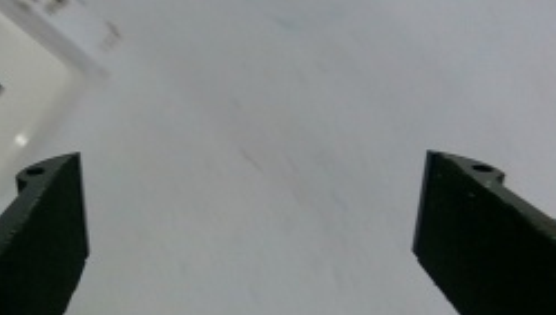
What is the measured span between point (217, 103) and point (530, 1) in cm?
17.6

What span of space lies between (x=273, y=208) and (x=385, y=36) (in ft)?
0.357

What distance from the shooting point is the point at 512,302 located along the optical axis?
83 millimetres

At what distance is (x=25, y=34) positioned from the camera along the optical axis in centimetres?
20.7

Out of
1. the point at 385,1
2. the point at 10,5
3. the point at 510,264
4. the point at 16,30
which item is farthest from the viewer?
the point at 385,1

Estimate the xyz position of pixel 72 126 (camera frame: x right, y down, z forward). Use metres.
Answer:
(-0.107, -0.016, 0.241)

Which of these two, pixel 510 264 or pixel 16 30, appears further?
pixel 16 30

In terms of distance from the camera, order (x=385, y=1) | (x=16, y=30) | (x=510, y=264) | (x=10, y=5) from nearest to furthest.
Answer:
(x=510, y=264) → (x=16, y=30) → (x=10, y=5) → (x=385, y=1)

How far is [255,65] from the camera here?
257 millimetres

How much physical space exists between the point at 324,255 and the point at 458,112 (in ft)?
0.347

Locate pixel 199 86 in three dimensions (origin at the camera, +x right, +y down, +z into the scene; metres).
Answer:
(-0.041, -0.038, 0.252)

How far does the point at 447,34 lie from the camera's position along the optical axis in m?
0.275

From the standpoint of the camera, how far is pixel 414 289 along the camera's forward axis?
0.284 m

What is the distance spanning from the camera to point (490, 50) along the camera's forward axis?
0.280 meters

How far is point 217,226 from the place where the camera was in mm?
261

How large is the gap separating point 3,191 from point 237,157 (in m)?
0.124

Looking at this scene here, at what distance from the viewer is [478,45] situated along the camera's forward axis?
27.9 centimetres

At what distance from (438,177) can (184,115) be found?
17.0 centimetres

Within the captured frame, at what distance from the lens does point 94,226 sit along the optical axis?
248mm

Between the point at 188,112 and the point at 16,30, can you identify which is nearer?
the point at 16,30

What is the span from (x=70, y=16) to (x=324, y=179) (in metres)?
0.159

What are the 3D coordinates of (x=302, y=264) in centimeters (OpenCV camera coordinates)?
(1.2, 5.9, 27.1)
